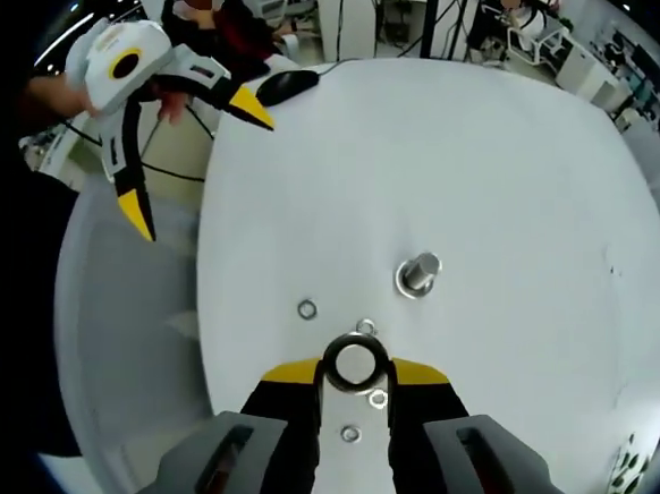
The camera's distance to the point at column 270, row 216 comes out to 0.259 m.
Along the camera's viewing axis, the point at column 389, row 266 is 0.225 m out.
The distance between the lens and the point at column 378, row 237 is 0.236 m.
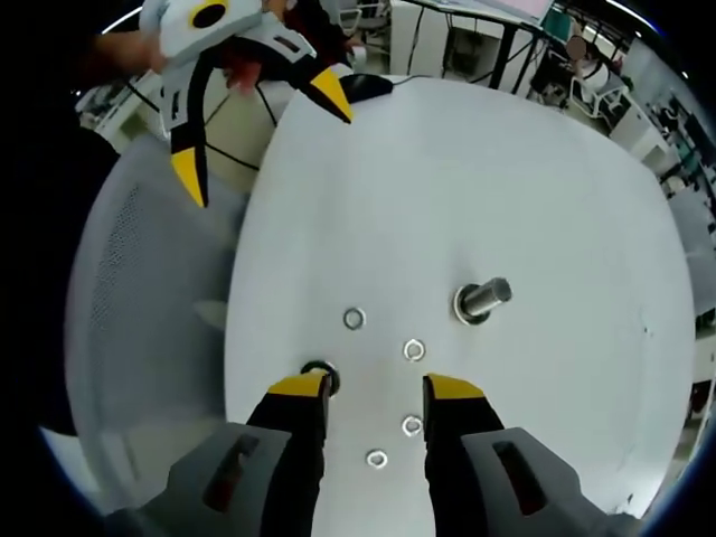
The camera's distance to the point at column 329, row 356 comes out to 0.191 m.
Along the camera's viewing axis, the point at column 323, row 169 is 0.251 m out.
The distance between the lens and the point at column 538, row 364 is 0.176 m.
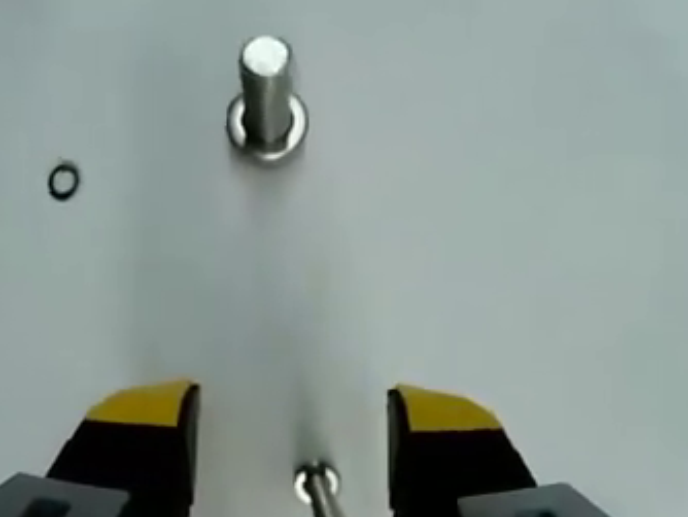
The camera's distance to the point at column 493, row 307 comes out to 0.202 m.
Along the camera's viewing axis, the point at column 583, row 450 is 0.200 m out.
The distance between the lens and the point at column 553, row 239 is 0.214 m.
